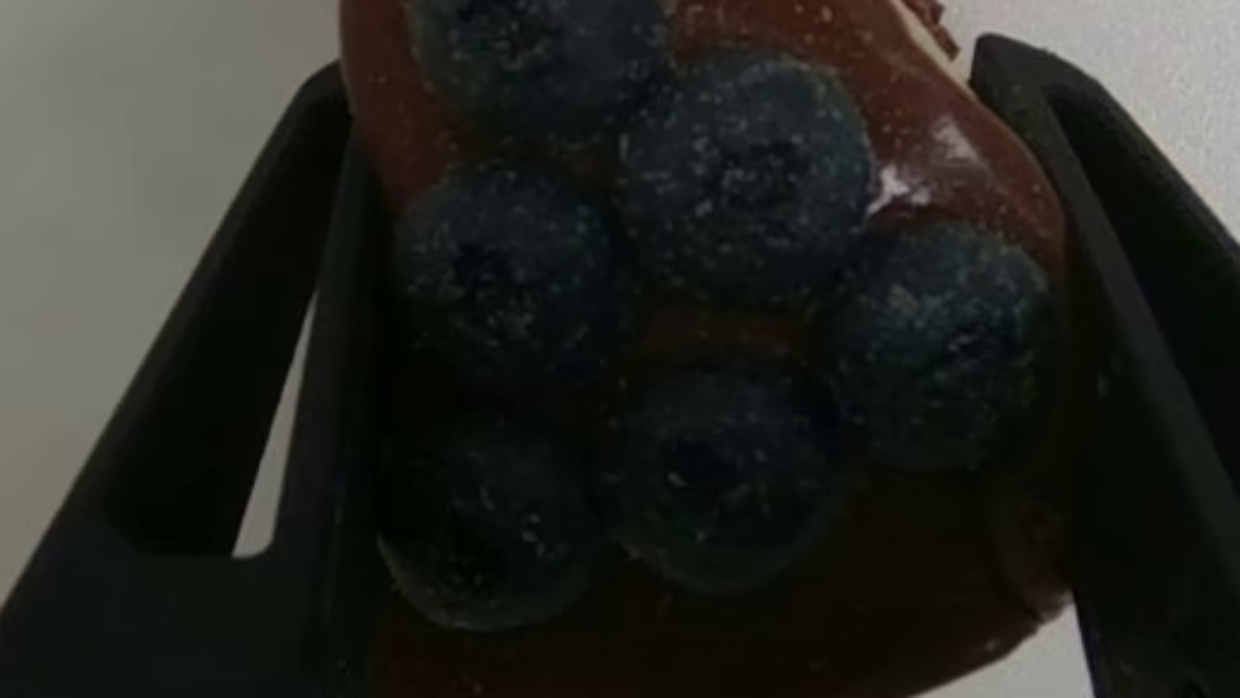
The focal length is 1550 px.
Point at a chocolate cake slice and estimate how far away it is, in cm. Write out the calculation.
Pixel: (737, 344)
Edges: (350, 98), (956, 68)
Apparent size = sqrt((956 - 350)^2 + (98 - 68)^2) = 607 px
True size: about 4.4 cm
Distance = focal length * true size / apparent size = 1550 * 4.4 / 607 = 11.2 cm
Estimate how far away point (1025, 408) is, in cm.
10.6
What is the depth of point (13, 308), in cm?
16.4
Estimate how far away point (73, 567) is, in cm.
8.6
